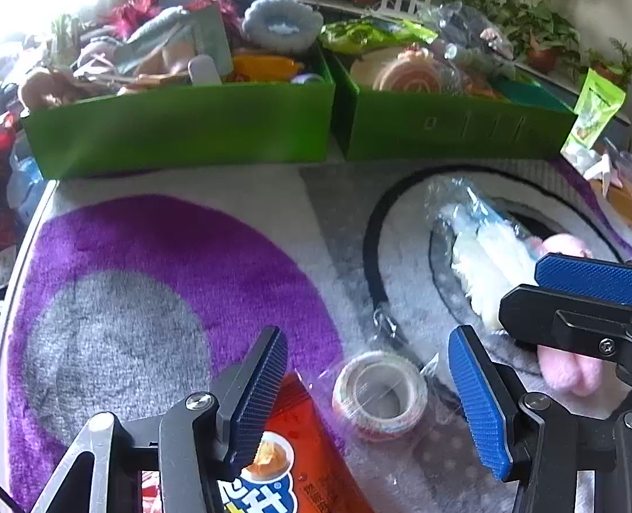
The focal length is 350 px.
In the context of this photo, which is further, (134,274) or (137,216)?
(137,216)

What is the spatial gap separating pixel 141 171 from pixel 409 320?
239 mm

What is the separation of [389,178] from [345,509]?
0.796 ft

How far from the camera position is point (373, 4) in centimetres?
131.5

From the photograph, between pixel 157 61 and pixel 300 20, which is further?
pixel 300 20

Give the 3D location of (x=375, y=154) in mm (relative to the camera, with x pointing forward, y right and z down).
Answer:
(296, 50, -89)

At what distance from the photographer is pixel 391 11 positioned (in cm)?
130.4

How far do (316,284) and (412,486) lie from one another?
0.410 ft

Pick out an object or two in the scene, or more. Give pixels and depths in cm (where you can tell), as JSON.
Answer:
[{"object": "clear bag", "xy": [380, 396]}, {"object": "orange snack packet", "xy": [292, 509], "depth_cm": 10.6}]

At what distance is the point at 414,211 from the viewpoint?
0.260m

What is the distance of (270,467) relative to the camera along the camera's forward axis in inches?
4.72

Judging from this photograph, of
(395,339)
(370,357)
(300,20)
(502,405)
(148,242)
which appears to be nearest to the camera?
(502,405)

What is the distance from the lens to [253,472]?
118mm

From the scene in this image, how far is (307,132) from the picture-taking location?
26.6 centimetres

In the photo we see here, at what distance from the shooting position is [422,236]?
0.243 m

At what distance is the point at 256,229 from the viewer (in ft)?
0.776

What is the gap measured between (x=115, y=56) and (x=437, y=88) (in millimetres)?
312

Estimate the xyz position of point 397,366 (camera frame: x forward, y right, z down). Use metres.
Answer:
(0.154, 0.036, 0.050)
